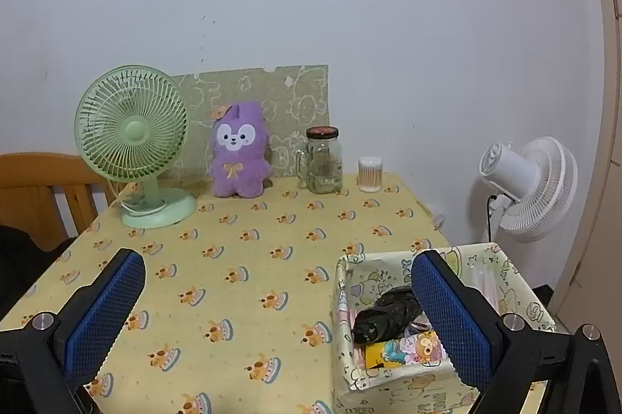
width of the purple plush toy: 12.0 centimetres
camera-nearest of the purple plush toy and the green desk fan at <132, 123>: the green desk fan
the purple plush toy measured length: 21.8 centimetres
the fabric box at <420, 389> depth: 18.6 centimetres
